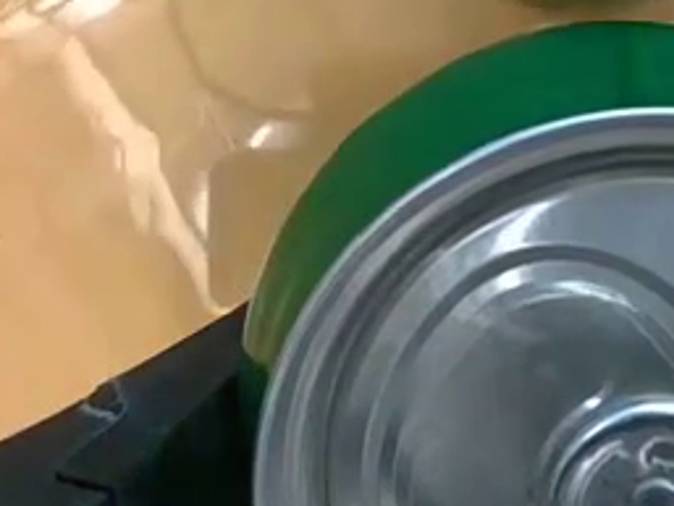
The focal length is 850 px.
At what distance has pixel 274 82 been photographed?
0.611ft

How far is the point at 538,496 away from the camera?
0.065 metres

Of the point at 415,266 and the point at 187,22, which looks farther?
the point at 187,22

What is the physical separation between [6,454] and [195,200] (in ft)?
0.407

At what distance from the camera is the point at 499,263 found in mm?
64

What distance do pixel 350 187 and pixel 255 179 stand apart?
0.395 ft

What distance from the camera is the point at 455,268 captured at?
65 millimetres

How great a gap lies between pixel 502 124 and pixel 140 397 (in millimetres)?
39

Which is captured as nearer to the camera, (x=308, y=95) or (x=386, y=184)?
(x=386, y=184)

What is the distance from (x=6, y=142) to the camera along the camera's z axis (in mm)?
193

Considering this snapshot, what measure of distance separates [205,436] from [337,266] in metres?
0.022

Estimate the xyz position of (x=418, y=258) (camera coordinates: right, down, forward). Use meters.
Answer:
(0.006, 0.000, 0.065)

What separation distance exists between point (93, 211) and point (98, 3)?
0.043 m

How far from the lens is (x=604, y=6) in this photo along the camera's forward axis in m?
0.157

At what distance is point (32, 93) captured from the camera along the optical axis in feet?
0.627

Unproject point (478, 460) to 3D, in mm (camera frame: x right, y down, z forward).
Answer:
(11, 16, 67)

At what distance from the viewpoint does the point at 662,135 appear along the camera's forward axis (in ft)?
0.194

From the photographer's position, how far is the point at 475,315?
2.56 inches

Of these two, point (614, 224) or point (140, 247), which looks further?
point (140, 247)

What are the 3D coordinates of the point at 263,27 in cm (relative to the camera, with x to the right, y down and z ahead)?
(-1.5, -4.8, 18.5)

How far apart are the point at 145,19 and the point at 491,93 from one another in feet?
0.439
